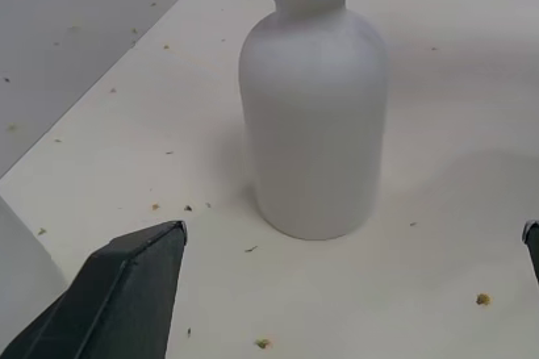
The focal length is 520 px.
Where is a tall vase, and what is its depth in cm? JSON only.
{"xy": [313, 61], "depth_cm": 22.4}
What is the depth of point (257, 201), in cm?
31.7
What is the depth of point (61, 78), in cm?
43.4
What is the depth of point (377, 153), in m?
0.28
